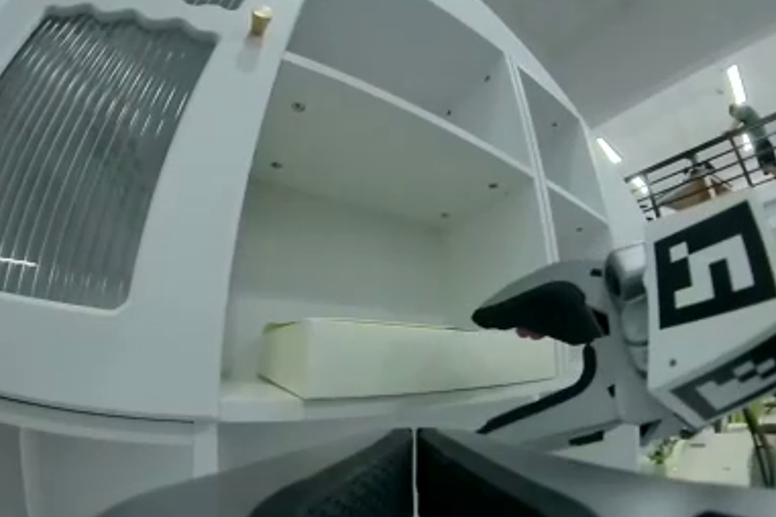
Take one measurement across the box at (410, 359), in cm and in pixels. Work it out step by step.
Real size ~ 5.8 cm
Endpoints: (410, 324), (410, 395)
Size in the image = 395 - 324 = 71 px
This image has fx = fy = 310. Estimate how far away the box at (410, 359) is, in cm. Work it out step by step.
Depth = focal length * real size / size in the image = 310 * 5.8 / 71 = 25.3 cm
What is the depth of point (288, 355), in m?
0.251
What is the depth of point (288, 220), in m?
0.468
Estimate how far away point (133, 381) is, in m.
0.137
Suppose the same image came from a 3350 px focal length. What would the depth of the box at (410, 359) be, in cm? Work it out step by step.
Depth = focal length * real size / size in the image = 3350 * 5.8 / 71 = 273.7 cm
